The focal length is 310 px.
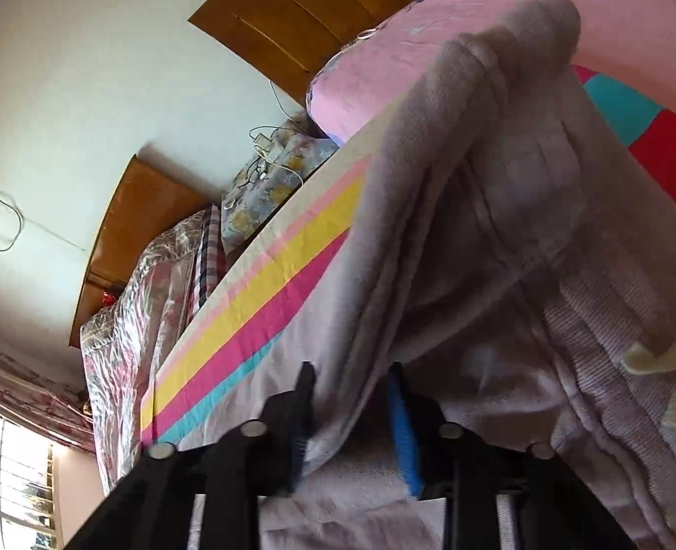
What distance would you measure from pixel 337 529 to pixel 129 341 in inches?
59.51

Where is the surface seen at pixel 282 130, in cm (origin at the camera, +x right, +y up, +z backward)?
(-22.4, 58.4, -112.9)

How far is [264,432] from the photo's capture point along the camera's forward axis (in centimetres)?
7.2

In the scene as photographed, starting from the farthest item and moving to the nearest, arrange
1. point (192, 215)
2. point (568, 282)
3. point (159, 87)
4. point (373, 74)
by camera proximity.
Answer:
point (192, 215) > point (159, 87) > point (373, 74) > point (568, 282)

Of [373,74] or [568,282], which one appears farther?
[373,74]

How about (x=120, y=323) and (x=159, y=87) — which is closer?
(x=159, y=87)

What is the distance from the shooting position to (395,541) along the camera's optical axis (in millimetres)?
109

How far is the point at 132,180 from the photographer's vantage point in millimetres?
1137

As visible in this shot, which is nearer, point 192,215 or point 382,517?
point 382,517

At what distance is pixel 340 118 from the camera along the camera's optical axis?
0.682 m

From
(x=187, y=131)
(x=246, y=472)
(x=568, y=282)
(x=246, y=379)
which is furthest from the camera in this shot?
(x=187, y=131)

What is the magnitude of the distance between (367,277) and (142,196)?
1.499m

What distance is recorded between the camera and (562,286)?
0.105 metres

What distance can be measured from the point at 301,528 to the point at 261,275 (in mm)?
235

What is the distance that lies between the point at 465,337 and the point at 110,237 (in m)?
1.696

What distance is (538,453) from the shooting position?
0.188ft

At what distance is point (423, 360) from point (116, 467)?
1.743 metres

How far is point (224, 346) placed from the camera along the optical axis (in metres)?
0.305

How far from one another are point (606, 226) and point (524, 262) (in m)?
0.047

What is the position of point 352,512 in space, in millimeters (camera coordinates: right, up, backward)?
(7, -128, -130)

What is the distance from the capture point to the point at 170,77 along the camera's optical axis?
951 mm

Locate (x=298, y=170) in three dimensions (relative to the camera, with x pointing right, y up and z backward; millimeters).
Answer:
(-135, 357, -1000)

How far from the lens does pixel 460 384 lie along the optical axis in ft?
0.380
